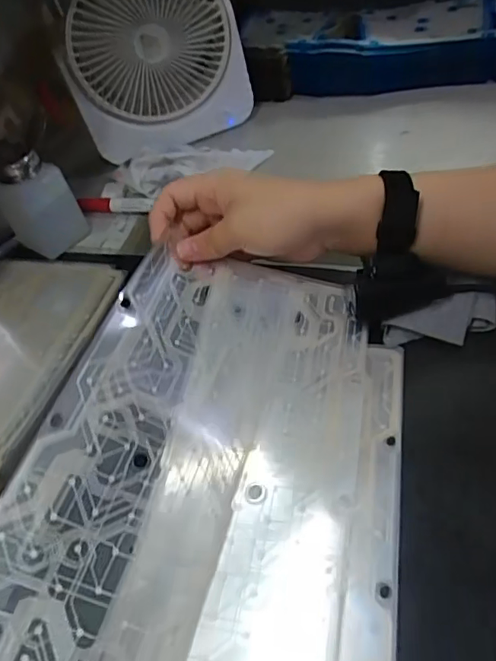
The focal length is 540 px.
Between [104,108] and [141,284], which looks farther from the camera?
[104,108]

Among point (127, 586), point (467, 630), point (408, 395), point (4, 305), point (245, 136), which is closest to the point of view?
point (467, 630)

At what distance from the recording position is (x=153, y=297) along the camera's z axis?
38.1cm

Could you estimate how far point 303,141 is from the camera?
0.60 m

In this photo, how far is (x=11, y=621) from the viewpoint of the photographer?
0.29 meters

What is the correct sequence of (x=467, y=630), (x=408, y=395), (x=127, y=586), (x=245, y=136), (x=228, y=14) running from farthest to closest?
(x=245, y=136) → (x=228, y=14) → (x=408, y=395) → (x=127, y=586) → (x=467, y=630)

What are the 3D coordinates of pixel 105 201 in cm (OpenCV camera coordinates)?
(-15.2, -13.9, 57.5)

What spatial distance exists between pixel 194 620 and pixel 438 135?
1.709 feet

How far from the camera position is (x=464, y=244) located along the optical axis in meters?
0.38

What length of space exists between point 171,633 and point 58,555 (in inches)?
2.83

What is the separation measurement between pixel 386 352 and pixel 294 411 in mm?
81

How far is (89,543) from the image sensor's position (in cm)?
31.1

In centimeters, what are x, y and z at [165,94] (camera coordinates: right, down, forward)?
(-9.3, -26.5, 58.8)

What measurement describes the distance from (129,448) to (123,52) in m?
0.41

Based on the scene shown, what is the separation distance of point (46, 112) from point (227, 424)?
587 mm

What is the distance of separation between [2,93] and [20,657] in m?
0.67

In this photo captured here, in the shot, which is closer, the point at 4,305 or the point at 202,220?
the point at 202,220

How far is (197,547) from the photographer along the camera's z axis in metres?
0.33

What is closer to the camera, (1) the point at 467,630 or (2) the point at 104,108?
(1) the point at 467,630

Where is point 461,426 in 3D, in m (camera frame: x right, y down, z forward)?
(0.138, 0.061, 0.347)

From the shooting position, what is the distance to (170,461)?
13.43 inches

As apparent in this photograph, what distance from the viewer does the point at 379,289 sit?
1.234 ft

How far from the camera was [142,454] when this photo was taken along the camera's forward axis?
33.7 cm
